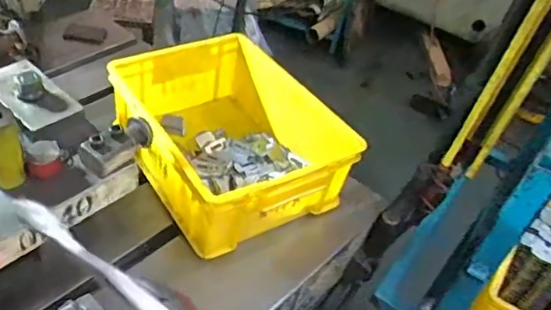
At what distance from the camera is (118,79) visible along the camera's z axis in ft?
2.569

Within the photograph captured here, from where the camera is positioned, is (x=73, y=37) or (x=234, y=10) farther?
(x=234, y=10)

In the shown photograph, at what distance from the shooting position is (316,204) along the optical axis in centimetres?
80.9

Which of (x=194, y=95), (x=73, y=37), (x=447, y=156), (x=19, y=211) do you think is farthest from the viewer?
(x=73, y=37)

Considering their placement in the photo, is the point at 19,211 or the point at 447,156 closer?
the point at 19,211

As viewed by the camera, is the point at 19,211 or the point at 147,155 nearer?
the point at 19,211

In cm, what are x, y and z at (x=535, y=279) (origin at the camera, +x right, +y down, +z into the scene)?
(47.3, 23.3, 106.7)

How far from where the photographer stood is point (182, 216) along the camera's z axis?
731 mm

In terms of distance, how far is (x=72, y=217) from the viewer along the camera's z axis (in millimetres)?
598

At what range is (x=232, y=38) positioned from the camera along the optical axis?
930 millimetres

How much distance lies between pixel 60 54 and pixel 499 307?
998 millimetres

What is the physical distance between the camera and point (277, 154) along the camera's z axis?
34.40 inches

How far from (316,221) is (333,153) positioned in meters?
0.114

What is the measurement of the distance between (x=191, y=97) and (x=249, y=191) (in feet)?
1.217

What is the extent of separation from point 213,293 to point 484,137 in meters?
0.467

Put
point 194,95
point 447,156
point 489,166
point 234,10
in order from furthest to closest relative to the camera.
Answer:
point 234,10
point 489,166
point 194,95
point 447,156

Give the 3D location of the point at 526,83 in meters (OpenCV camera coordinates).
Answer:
(0.318, -0.092, 0.749)

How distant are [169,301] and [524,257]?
32.00 inches

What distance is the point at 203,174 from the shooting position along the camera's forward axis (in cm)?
79.0

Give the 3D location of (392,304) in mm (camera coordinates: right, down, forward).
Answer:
(215, 286, 1036)

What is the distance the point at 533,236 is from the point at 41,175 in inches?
36.10

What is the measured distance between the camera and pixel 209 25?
2.372 metres

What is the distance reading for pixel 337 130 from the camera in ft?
2.648
